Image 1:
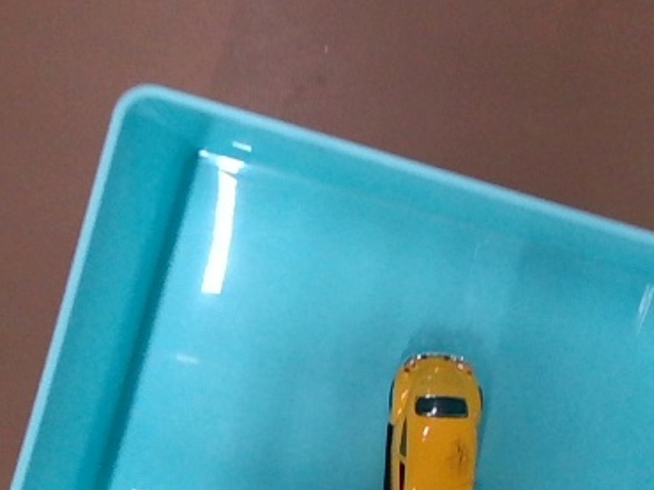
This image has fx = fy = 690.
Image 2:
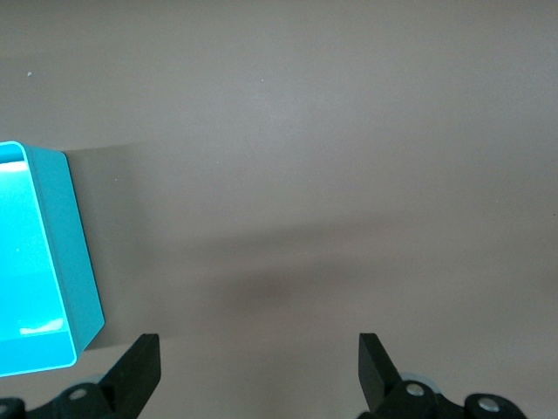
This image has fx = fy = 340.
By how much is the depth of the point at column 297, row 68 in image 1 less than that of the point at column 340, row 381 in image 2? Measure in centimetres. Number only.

24.2

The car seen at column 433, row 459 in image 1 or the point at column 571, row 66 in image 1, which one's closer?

car seen at column 433, row 459 in image 1

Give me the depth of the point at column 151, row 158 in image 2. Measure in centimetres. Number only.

53.8

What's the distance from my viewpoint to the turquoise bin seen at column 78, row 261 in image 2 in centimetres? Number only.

52.7

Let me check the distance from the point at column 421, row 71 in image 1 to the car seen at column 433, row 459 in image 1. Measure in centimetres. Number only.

19.7

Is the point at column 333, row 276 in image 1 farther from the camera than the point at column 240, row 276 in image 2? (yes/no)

no

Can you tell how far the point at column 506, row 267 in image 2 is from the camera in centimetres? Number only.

57.5

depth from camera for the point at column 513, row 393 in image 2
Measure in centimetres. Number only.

61.4

